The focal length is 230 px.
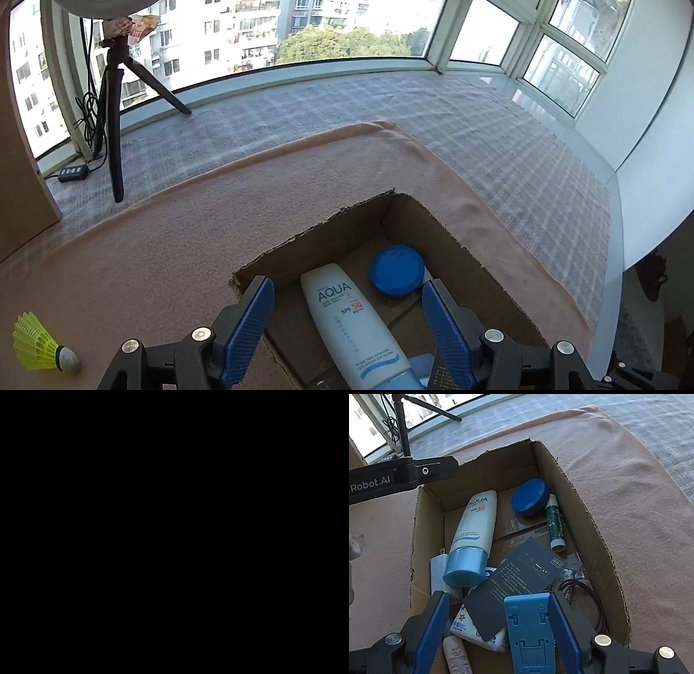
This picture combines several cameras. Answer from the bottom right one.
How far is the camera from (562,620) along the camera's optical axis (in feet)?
0.297

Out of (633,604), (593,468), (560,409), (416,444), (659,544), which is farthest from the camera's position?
(416,444)

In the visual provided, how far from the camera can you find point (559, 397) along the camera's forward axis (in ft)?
1.541

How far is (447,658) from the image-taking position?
0.594 feet

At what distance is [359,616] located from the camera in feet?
0.856

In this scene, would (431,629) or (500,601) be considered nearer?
(431,629)

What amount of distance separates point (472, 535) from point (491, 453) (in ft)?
0.379

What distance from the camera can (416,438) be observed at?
1.793 ft

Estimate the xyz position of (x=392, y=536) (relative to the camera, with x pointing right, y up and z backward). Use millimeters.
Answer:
(-216, -3, -338)

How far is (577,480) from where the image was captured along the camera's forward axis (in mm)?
300

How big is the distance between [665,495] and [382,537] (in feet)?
1.460

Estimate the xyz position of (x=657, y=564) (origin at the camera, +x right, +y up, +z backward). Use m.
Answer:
(0.145, -0.031, -0.207)

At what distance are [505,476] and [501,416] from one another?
0.265 m

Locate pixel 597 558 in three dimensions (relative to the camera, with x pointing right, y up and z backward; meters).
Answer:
(0.065, -0.021, -0.186)

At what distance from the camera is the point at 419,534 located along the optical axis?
23.9 centimetres

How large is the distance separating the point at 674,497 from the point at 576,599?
0.615 feet

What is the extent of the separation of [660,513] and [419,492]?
0.303 m

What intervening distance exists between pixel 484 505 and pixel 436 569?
0.308 feet

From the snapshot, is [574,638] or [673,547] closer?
[574,638]

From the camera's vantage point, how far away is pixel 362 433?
50.5 cm

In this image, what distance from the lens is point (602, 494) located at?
0.897 ft

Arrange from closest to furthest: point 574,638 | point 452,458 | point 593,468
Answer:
point 574,638
point 452,458
point 593,468
